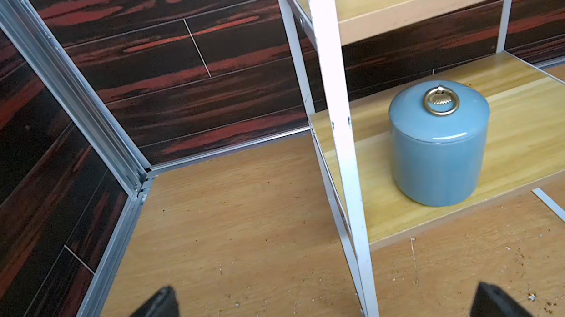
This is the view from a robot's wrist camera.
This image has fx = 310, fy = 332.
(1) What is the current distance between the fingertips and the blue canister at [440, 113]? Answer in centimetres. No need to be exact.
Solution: roughly 16 cm
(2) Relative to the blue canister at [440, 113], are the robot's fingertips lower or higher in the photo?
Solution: lower
